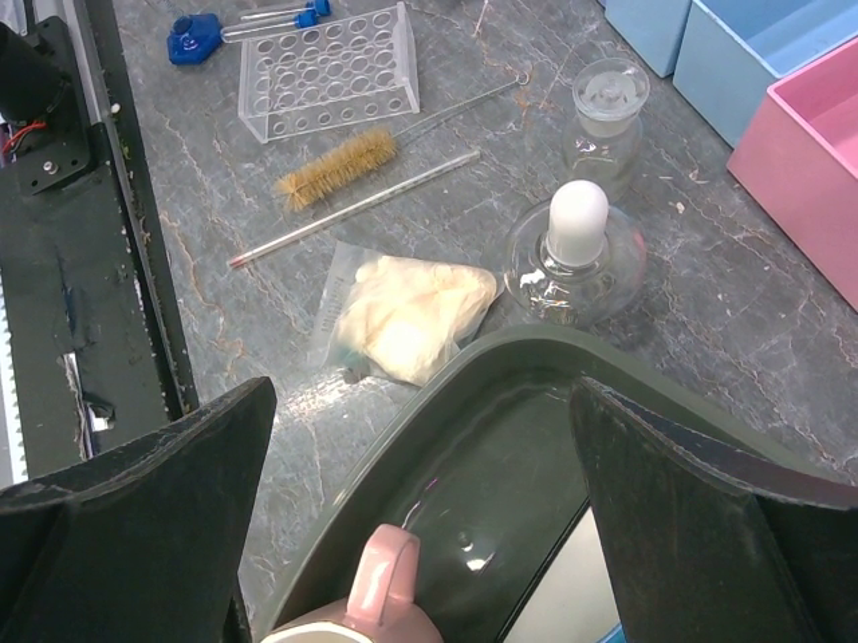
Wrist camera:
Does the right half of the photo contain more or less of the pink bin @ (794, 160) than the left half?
more
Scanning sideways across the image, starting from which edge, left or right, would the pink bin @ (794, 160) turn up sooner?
right
